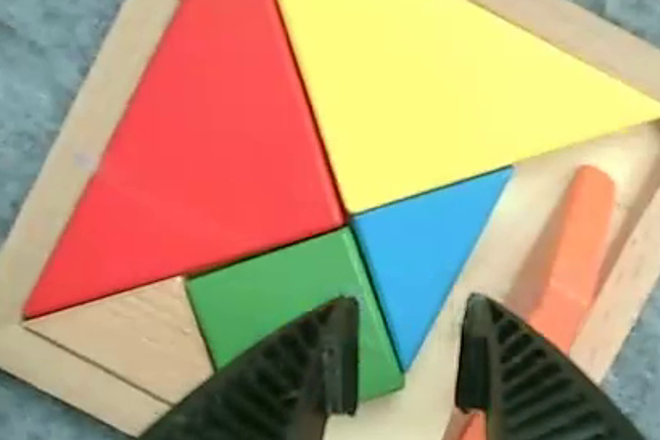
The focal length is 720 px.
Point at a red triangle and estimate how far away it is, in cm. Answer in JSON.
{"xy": [197, 150], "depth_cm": 14.7}
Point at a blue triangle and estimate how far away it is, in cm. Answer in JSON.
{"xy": [420, 247], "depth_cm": 14.8}
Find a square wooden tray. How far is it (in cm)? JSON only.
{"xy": [110, 83], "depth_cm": 14.6}
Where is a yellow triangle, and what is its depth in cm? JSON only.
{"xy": [420, 70], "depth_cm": 14.6}
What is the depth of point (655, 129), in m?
0.154
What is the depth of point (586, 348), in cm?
15.0
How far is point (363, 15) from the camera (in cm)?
14.6
